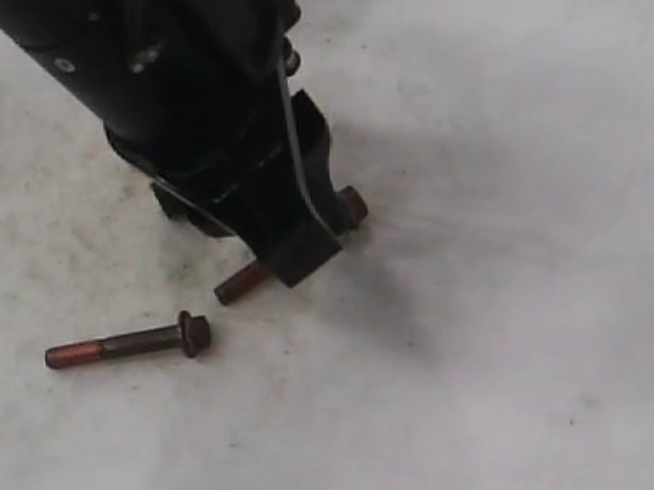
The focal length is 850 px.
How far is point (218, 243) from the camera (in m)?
0.38
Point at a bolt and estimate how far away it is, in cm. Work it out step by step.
Pixel: (190, 335)
Endpoints: (63, 345), (209, 333)
Size in the image = sqrt((209 - 63)**2 + (345 - 333)**2) = 146 px
Physical size ~ 6.6 cm
Depth = focal length * physical size / size in the image = 850 * 6.6 / 146 = 38.4 cm
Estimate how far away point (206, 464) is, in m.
0.35
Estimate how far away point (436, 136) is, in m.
0.37
